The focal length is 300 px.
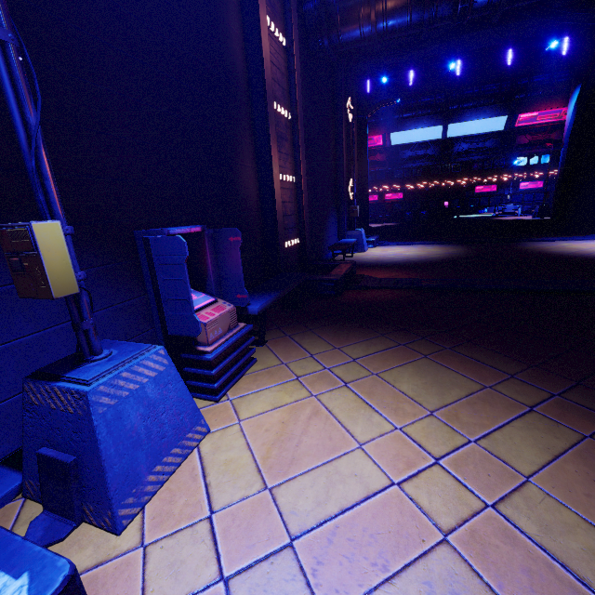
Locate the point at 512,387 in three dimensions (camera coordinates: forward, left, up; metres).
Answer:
(3.34, -2.42, -1.01)

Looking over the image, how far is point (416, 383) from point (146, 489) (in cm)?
291

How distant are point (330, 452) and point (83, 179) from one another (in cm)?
381

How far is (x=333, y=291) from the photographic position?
720 centimetres

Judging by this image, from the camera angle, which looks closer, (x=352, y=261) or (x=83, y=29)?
(x=83, y=29)

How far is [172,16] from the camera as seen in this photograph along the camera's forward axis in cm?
440

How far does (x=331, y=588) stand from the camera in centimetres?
169

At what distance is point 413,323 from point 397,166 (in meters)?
30.1

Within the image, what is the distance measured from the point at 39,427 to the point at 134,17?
482cm

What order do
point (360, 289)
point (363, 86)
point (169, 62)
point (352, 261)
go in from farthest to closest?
point (363, 86) > point (352, 261) > point (360, 289) > point (169, 62)

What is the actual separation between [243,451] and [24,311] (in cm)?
243

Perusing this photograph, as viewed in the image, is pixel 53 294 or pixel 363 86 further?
pixel 363 86

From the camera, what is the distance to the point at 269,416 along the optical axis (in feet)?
10.3

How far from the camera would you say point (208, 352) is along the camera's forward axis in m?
3.27

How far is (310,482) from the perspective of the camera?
2352 mm

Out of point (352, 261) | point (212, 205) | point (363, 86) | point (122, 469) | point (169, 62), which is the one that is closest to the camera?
point (122, 469)

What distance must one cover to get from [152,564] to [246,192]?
20.3ft

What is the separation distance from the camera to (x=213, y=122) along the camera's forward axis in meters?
5.39

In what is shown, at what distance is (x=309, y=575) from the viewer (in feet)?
5.76

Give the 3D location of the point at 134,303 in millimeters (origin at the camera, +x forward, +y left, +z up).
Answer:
(3939, 2161, -80)

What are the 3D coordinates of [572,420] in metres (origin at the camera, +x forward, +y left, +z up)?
(2.79, -2.58, -1.16)

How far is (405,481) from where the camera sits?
231 cm
